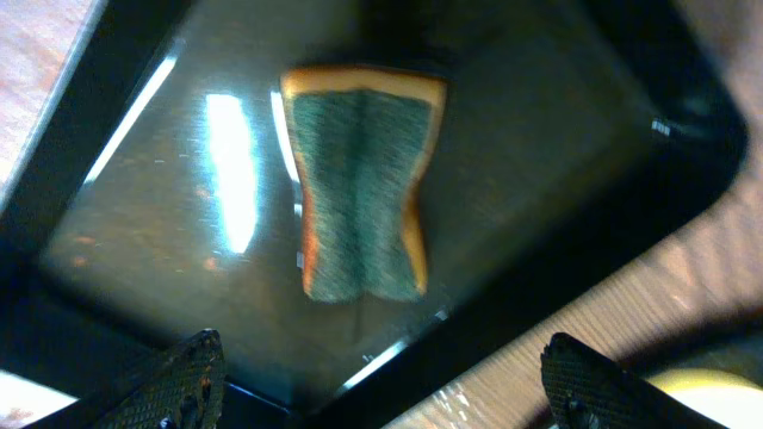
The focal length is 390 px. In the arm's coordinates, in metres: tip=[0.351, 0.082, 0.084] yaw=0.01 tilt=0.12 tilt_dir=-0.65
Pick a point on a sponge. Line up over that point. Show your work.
Sponge: at (364, 112)
Going straight down, the gripper lands at: (366, 219)
Error right in the picture ≈ 0.000 m
Error up in the picture ≈ 0.041 m
Picture right, in the arm's axes = (cos(yaw), sin(yaw)) = (cos(0.01), sin(0.01)) = (1.000, 0.010)
Picture up, in the arm's axes = (-sin(yaw), cos(yaw)) = (-0.010, 1.000)
Move = error right · picture right + error up · picture up = 0.000 · (1.000, 0.010) + 0.041 · (-0.010, 1.000) = (0.000, 0.041) m
Target = tip + move = (0.351, 0.082) + (0.000, 0.041) = (0.351, 0.123) m
Distance to move = √(0.000² + 0.041²) = 0.041 m
Lined up before moving (within 0.02 m)? 0.041 ≥ 0.02, so no
